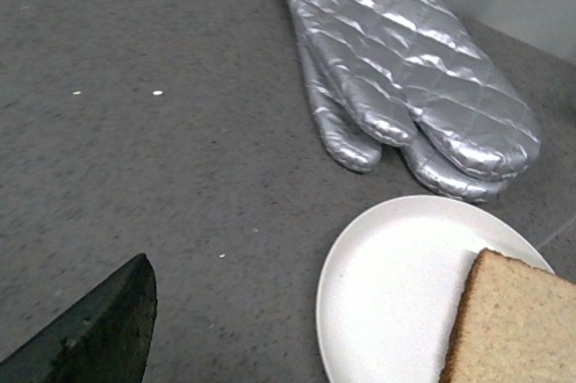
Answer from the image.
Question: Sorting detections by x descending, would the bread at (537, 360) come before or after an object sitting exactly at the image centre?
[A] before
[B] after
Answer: A

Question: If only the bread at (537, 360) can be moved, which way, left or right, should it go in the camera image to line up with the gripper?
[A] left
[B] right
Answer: A

